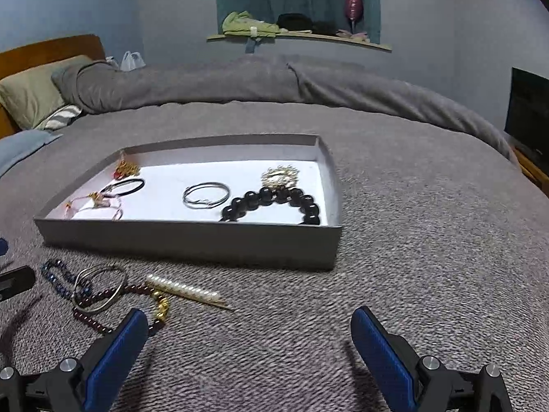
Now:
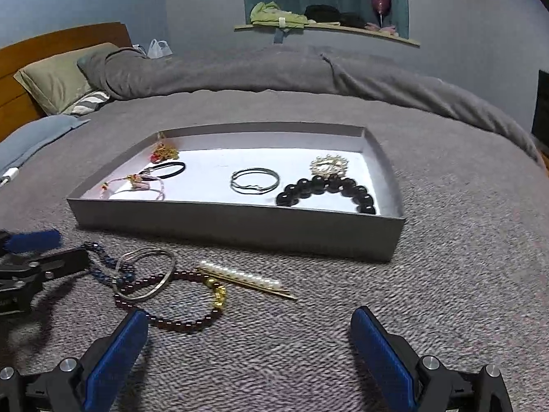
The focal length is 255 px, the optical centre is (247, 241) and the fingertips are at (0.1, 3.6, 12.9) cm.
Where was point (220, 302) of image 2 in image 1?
[162, 313]
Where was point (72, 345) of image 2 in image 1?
[37, 355]
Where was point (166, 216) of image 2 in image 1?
[121, 234]
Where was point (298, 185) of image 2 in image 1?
[245, 197]
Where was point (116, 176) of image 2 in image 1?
[80, 193]
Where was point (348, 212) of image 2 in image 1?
[287, 224]
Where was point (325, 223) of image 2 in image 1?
[265, 235]
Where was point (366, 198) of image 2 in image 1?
[311, 207]
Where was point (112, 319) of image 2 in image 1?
[71, 330]
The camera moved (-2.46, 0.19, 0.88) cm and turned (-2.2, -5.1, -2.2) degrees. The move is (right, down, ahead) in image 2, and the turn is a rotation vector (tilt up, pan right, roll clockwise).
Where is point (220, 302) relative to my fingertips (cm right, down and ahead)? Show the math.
Match in image 1: (162, 313)
Lens distortion: too large to triangulate
Depth: about 13.9 cm
Right of the camera = (x - centre x) * depth / focal length = (220 - 247) * 13.9 / 255 = -1.5 cm
Down from the camera = (y - centre y) * depth / focal length = (302 - 241) * 13.9 / 255 = 3.3 cm
From the fingertips = (right, down, depth) - fingertips = (-1.5, 3.3, 13.9) - (0.1, 3.6, 12.9) = (-1.6, -0.3, 1.0) cm
Between the fingers? maybe
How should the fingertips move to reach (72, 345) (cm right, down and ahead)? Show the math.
Match in image 1: (37, 355)
Lens distortion: too large to triangulate
Depth: about 11.7 cm
Right of the camera: about -10.6 cm
Down from the camera: about 6.3 cm
From the fingertips = (right, down, depth) - fingertips = (-10.6, 6.3, 11.7) - (0.1, 3.6, 12.9) = (-10.7, 2.7, -1.2) cm
Between the fingers? no
